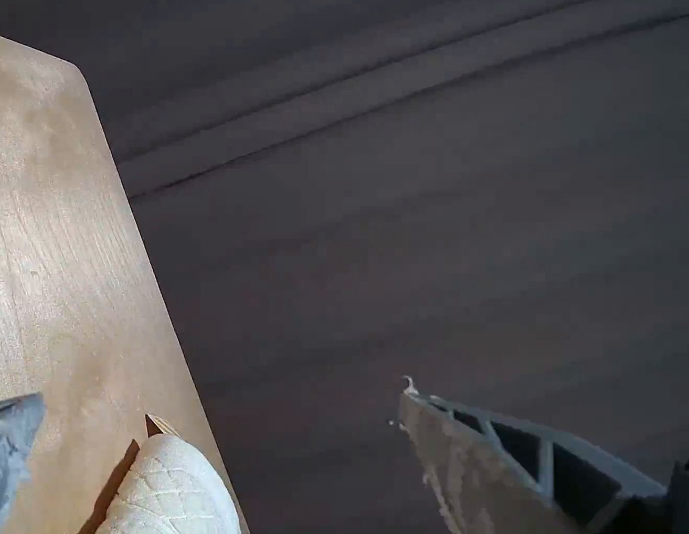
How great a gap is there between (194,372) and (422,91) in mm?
726

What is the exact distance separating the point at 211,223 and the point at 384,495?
0.681 metres

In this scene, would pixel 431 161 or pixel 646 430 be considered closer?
pixel 431 161

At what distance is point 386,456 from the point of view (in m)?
1.085

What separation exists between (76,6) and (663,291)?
1303 mm

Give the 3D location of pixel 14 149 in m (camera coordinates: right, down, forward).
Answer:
(-0.216, -0.079, 0.299)

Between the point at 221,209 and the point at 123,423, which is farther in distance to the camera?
the point at 221,209

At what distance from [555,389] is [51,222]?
3.333 feet

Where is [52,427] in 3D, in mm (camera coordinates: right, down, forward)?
(-165, 95, 265)

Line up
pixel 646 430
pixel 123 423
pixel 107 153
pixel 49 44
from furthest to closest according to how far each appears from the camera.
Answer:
1. pixel 646 430
2. pixel 49 44
3. pixel 107 153
4. pixel 123 423

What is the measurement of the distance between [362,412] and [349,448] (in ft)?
0.283

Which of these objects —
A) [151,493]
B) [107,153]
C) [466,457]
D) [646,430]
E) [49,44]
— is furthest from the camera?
[646,430]

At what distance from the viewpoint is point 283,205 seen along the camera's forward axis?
3.278 ft

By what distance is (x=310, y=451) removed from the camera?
1.083 m

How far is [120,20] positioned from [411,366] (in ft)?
2.973

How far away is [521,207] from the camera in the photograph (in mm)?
1015

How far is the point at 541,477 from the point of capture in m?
0.080

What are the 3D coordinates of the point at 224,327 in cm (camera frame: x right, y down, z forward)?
(-24.1, 12.7, 104.0)

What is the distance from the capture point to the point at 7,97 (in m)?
0.306

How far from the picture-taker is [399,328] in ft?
3.428

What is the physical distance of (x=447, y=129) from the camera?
0.987 meters

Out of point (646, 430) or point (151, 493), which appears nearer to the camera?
point (151, 493)

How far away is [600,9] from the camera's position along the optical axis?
37.71 inches
